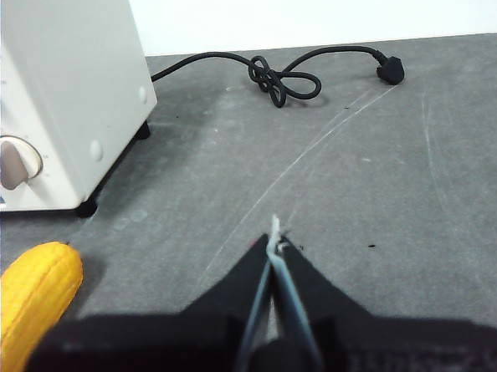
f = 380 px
> vertical offset, wrist-cam image, gripper line to the corn located at (42, 282)
Down by 7.8cm
> In this wrist-cam shot, is the corn located at (42, 282) on the left or the right side of the fingers?
Left
> How much farther forward along the gripper's axis is the corn located at (42, 282) than the fingertips?
8.0cm
